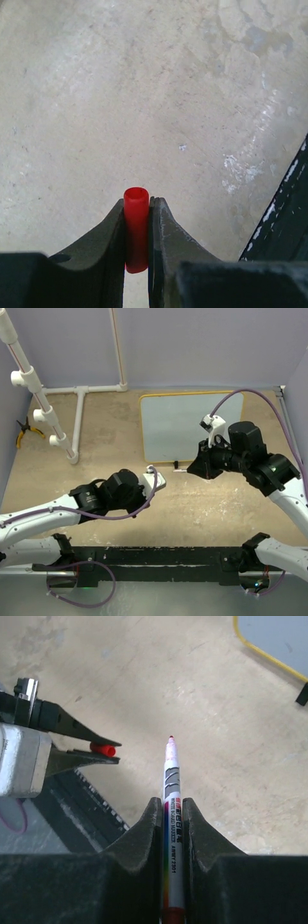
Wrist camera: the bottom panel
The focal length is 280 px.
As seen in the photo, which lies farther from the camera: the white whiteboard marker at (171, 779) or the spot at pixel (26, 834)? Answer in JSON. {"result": "spot at pixel (26, 834)"}
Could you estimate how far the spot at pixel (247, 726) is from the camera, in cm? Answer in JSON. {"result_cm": 36.6}
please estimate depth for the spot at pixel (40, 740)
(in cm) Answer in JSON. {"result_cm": 17.2}
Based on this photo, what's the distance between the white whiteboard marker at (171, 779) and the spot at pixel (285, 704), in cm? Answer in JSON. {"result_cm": 26.5}
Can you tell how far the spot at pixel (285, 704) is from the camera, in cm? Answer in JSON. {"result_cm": 34.6}
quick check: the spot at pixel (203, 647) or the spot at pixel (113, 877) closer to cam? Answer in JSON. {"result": "spot at pixel (113, 877)"}
